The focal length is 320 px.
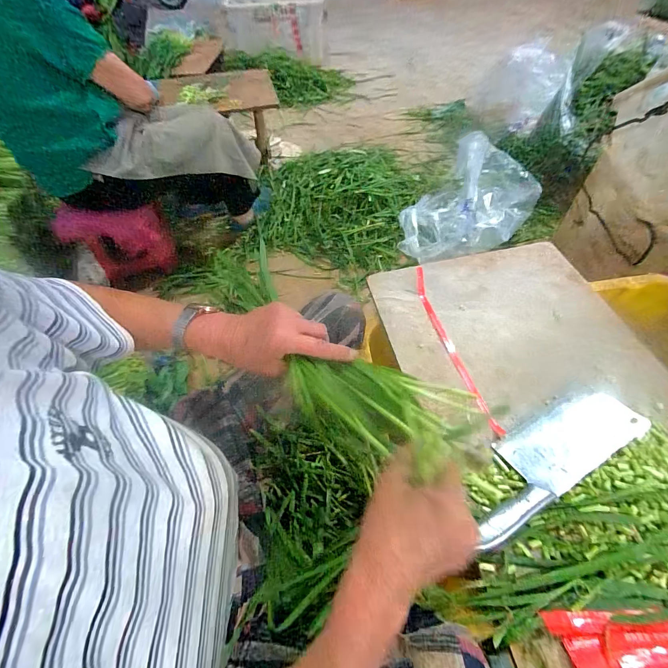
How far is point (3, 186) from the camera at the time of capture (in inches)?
40.65

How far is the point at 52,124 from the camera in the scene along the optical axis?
789 millimetres

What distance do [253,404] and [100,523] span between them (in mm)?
313

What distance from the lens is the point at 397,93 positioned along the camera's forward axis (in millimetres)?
2330

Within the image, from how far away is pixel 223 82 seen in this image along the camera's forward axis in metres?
1.380

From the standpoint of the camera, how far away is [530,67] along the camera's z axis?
5.799 ft

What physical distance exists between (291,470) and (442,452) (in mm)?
348

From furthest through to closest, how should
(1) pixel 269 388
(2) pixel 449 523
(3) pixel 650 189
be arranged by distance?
(3) pixel 650 189 > (1) pixel 269 388 > (2) pixel 449 523

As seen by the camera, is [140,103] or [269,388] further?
[140,103]

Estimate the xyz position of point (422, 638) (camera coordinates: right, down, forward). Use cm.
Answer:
(8.2, 28.1, 29.5)

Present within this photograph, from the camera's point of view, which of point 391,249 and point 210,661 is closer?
point 210,661

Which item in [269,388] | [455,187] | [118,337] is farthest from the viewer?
[455,187]

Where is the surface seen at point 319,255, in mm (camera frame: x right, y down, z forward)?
(-56, -306, 1252)

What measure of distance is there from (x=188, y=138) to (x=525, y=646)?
1.260 metres

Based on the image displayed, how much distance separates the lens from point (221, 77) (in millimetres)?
1396

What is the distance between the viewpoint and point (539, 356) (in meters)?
0.553

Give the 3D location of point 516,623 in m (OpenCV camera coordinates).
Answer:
(0.197, 0.312, 0.344)

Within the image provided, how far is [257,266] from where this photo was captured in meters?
1.258

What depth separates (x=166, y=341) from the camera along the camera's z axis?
0.365 m

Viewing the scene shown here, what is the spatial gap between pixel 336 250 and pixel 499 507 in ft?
3.404

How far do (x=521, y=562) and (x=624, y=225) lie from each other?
94.0cm

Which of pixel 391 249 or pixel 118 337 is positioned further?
pixel 391 249

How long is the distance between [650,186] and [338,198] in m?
0.951
